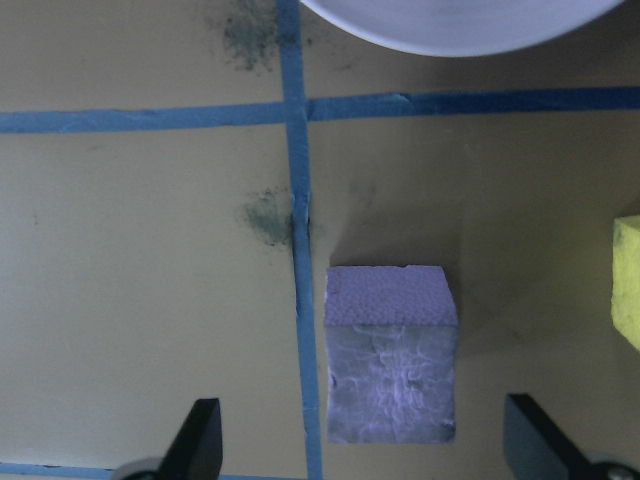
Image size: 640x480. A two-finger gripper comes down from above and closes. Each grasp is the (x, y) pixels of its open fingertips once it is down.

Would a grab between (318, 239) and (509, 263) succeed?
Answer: No

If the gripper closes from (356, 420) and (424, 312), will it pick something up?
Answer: No

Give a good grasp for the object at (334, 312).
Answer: [[309, 345], [468, 346]]

